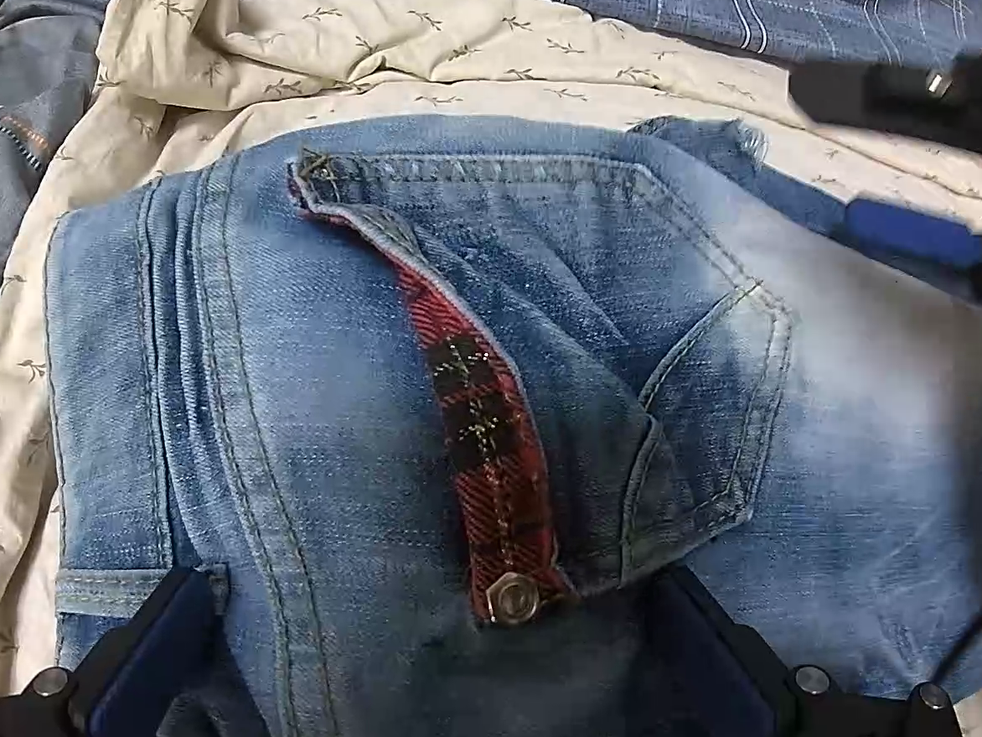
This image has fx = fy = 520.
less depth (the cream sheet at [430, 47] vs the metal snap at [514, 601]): The metal snap.
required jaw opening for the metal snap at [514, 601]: 11 mm.
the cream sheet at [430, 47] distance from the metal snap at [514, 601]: 320 mm.
